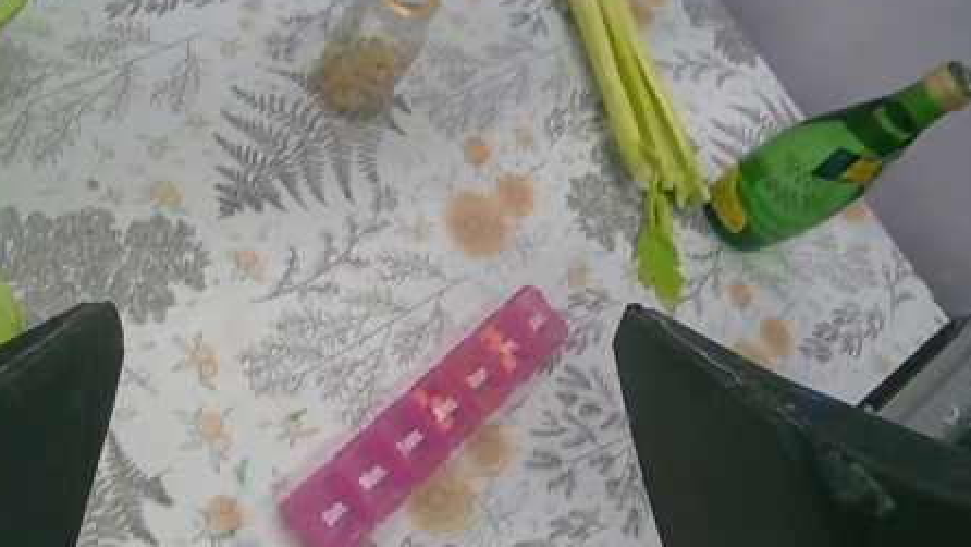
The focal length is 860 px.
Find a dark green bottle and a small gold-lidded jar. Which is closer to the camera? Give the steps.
Dark green bottle: pixel (821, 162), depth ≈ 54.5 cm
Small gold-lidded jar: pixel (377, 40), depth ≈ 48.5 cm
Comparison: 48.5 < 54.5
Closer to the camera: small gold-lidded jar
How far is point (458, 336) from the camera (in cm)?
50.3
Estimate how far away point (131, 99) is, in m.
0.487
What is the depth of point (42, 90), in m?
0.467
